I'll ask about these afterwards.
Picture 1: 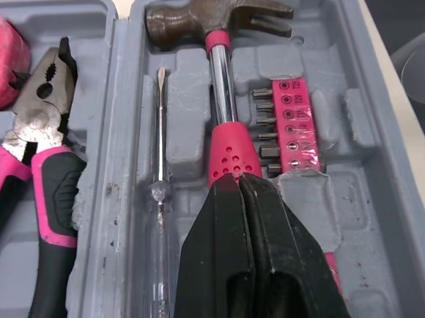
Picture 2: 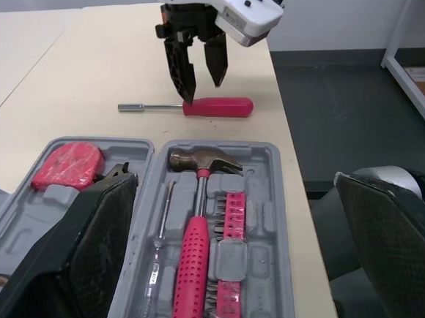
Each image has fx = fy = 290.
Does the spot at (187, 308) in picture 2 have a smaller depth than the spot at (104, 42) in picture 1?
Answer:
no
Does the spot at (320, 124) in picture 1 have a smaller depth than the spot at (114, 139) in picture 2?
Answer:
yes
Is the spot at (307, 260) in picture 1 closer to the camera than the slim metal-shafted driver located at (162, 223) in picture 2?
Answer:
yes
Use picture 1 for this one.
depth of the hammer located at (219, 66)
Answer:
14.1 cm
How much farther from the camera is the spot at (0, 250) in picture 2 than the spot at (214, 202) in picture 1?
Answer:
16.5 cm
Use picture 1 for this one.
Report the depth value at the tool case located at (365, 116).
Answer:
13.1 cm
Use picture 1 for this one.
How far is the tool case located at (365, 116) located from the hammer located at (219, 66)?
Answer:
7.2 cm
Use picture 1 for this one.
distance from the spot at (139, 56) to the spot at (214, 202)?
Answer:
10.0 cm
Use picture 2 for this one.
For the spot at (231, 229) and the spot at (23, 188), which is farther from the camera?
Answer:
the spot at (23, 188)
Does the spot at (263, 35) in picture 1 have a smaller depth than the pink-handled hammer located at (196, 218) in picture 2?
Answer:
yes
